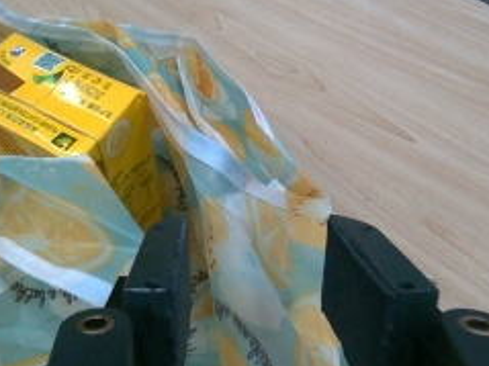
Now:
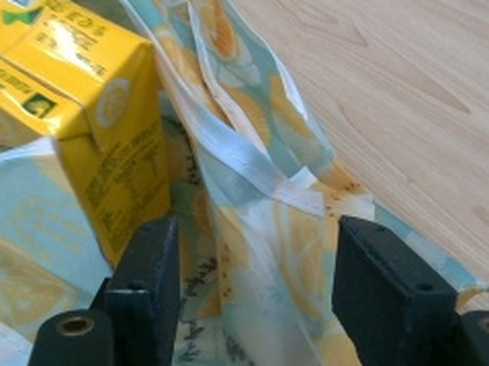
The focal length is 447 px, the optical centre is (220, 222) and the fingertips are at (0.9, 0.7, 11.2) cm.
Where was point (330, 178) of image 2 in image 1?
[296, 188]
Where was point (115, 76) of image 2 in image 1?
[119, 118]
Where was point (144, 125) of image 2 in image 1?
[140, 157]
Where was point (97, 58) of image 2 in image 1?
[105, 105]
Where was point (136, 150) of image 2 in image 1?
[134, 177]
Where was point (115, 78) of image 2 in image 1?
[119, 120]
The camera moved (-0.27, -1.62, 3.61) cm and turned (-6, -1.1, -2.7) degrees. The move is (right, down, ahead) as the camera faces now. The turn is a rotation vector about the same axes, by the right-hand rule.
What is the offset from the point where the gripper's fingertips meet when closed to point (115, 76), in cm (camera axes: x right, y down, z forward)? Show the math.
Match in image 1: (119, 118)
Lens distortion: small
Without the rotation = (119, 118) rotated by (6, 1.1, 2.7) degrees = (131, 63)
Parallax in x = 131 - 115 = 16 px
Pixels from centre = 131 - 220 = -89 px
Depth = (focal length * move right - pixels from centre * move ahead) / parallax = (447 * (-0.27) - (-89) * 3.61) / 16 = (-120.69 - (-321.29)) / 16 = 200.6 / 16 = 12.5 cm
Right of the camera = (x - centre x) * depth / focal length = (115 - 220) * 12.5 / 447 = -2.9 cm
Down from the camera = (y - centre y) * depth / focal length = (76 - 222) * 12.5 / 447 = -4.1 cm
Offset = (right, down, depth) - fingertips = (-2.9, -4.1, 12.5) - (0.9, 0.7, 11.2) = (-3.8, -4.8, 1.3) cm
Between the fingers? no
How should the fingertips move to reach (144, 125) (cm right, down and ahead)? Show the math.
Match in image 1: (140, 157)
Lens distortion: small
Without the rotation = (140, 157) rotated by (6, 1.1, 2.7) degrees = (152, 105)
Parallax in y = 105 - 125 = -20 px
Pixels from centre = 105 - 222 = -117 px
Depth = (focal length * move down - pixels from centre * move ahead) / parallax = (447 * (-1.62) - (-117) * 3.61) / (-20) = (-724.14 - (-422.37)) / (-20) = -301.77 / (-20) = 15.1 cm
Right of the camera = (x - centre x) * depth / focal length = (144 - 220) * 15.1 / 447 = -2.6 cm
Down from the camera = (y - centre y) * depth / focal length = (125 - 222) * 15.1 / 447 = -3.3 cm
Offset = (right, down, depth) - fingertips = (-2.6, -3.3, 15.1) - (0.9, 0.7, 11.2) = (-3.5, -4.0, 3.9) cm
Between the fingers? no
